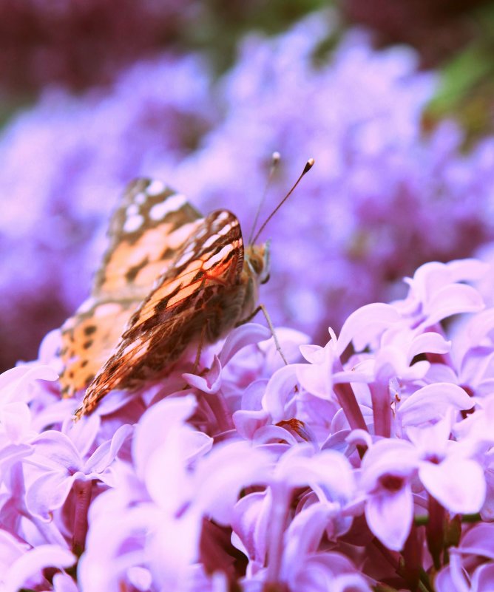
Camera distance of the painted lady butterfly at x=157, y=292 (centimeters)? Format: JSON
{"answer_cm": 14.3}
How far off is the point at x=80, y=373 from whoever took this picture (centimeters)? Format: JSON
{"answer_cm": 15.0}
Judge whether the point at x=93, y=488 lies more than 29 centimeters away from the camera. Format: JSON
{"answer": false}
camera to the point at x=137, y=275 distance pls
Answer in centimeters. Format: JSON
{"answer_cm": 17.0}
